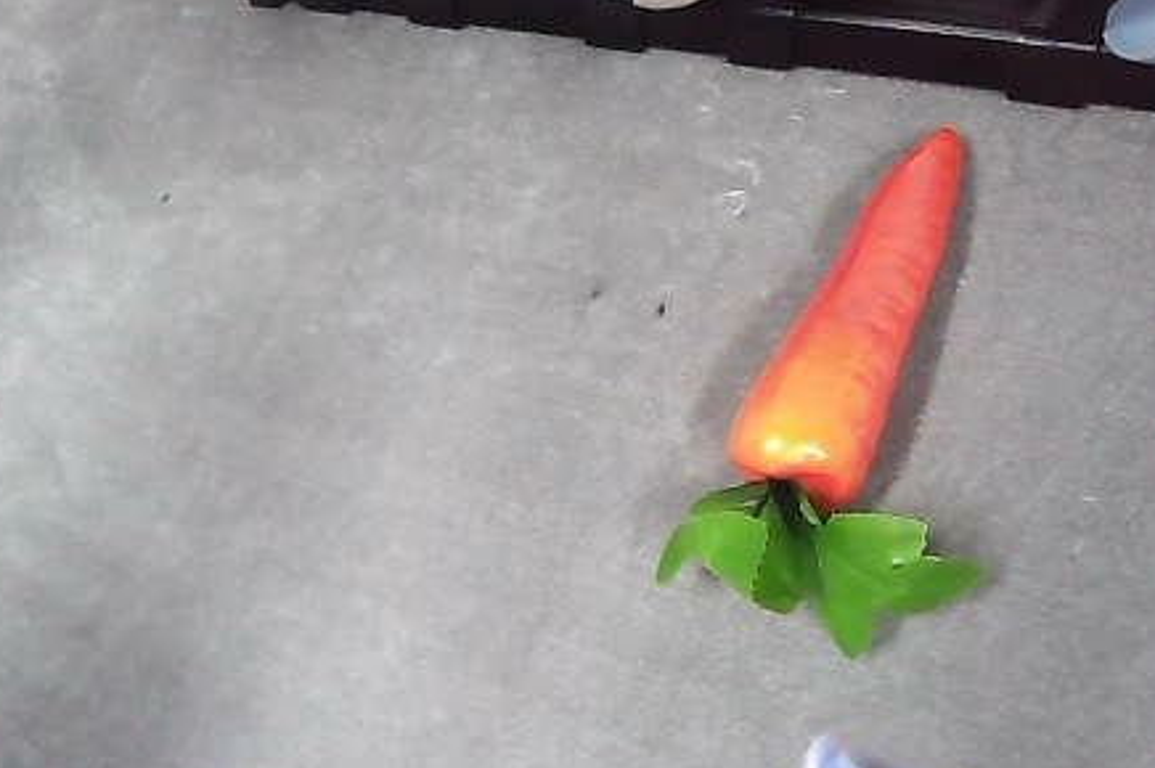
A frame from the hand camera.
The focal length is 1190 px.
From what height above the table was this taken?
35.2 cm
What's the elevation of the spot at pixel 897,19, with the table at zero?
1.9 cm
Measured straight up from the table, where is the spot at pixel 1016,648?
0.0 cm
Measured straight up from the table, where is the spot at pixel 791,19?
2.1 cm
